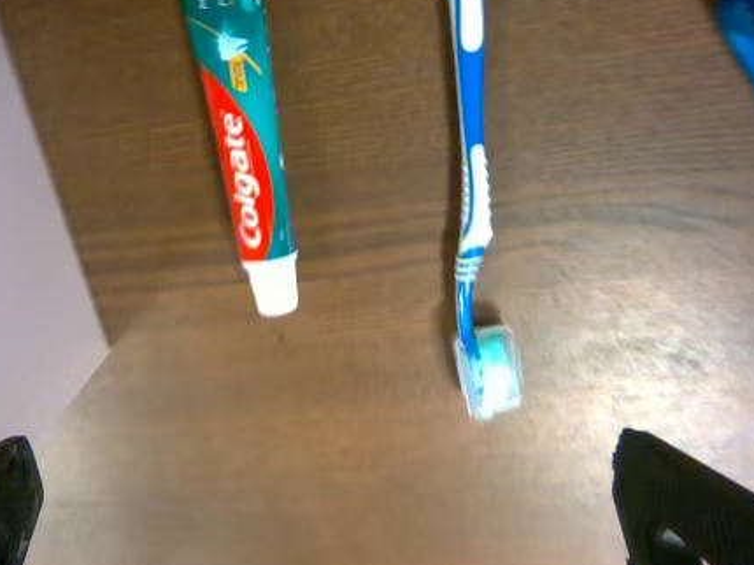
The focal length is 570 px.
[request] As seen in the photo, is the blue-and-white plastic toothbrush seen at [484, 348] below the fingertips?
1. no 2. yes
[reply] 1
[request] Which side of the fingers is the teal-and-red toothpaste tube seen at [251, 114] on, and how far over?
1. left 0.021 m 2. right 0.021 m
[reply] 1
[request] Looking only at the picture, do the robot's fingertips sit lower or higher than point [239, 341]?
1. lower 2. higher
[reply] 1
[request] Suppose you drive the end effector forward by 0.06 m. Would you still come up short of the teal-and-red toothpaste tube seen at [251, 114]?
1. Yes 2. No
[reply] 1
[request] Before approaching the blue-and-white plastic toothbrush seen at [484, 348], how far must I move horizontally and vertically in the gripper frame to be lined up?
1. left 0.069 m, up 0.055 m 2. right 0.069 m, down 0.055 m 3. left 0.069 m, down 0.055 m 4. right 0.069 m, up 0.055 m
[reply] 2
